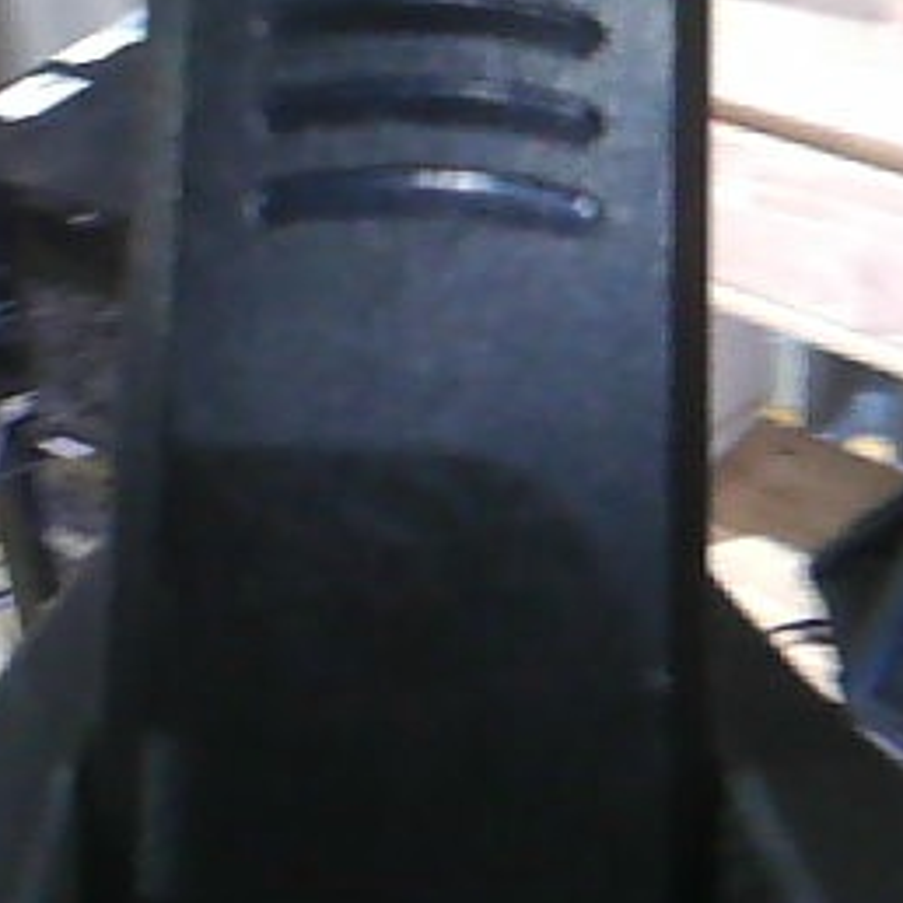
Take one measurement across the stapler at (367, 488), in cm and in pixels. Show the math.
Physical size ≈ 3.3 cm
Edge pixels: (117, 488), (705, 488)
Size in the image = 705 - 117 = 588 px
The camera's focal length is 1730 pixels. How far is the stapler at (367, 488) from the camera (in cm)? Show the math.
Depth = focal length × physical size / size in the image = 1730 × 3.3 / 588 = 9.7 cm
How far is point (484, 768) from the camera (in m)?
0.092
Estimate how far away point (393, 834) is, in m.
0.091
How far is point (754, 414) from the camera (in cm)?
170.7
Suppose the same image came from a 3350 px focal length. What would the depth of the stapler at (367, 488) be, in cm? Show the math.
Depth = focal length × physical size / size in the image = 3350 × 3.3 / 588 = 18.8 cm
